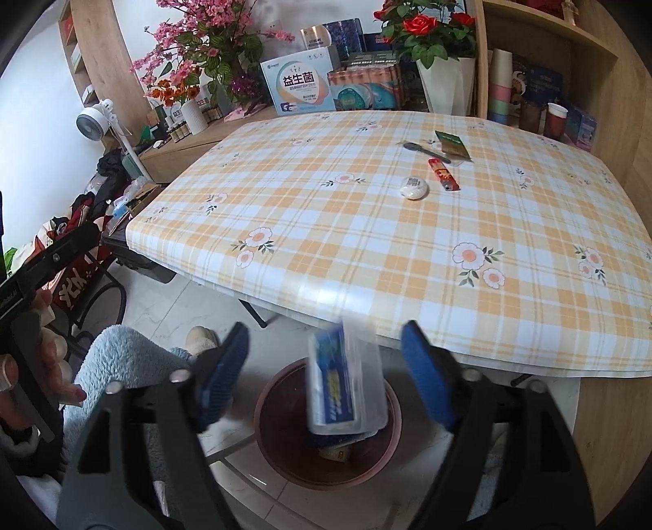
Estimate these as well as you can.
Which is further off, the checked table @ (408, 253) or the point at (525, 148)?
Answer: point at (525, 148)
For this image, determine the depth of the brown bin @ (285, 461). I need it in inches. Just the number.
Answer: 14.2
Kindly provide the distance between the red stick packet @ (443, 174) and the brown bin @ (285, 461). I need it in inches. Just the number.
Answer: 22.4
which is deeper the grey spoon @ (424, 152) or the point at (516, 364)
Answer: grey spoon @ (424, 152)
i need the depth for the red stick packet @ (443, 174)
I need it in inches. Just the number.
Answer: 13.1
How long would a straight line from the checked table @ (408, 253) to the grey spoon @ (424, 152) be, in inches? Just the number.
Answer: 9.6
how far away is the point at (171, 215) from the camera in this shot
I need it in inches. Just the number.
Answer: 18.1
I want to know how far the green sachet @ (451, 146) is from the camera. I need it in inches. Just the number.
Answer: 14.8
